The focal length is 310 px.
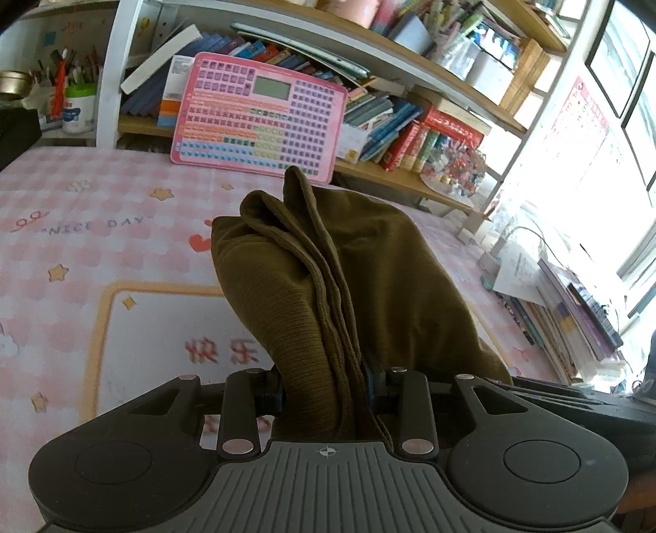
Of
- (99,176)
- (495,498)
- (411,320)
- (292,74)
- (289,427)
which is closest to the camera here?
(495,498)

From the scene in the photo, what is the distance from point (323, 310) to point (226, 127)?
489mm

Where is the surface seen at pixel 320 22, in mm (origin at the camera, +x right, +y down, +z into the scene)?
(-16, -490, 422)

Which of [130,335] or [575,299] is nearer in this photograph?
[130,335]

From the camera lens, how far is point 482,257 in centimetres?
62.1

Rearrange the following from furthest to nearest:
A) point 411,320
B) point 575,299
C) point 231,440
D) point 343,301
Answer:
point 575,299 → point 411,320 → point 343,301 → point 231,440

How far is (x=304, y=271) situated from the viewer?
13.4 centimetres

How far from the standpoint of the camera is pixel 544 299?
47.2 centimetres

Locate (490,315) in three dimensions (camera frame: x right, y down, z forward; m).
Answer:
(0.280, 0.056, 0.479)

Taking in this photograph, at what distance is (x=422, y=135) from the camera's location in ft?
2.383

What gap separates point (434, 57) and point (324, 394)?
25.15 inches

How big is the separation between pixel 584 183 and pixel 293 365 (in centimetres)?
182.9

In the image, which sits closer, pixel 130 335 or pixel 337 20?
pixel 130 335

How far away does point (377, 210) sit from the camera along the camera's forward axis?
8.76 inches

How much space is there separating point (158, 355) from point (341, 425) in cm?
18.6

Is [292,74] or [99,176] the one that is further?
[292,74]

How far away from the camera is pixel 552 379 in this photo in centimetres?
41.2

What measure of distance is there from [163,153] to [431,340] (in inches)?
21.72

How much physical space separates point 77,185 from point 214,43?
0.368 meters

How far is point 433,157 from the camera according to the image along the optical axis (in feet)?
2.283

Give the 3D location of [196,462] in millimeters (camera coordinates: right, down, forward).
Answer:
(-27, 37, 52)

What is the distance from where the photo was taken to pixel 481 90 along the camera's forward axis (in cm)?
52.6

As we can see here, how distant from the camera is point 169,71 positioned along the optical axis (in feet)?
1.294
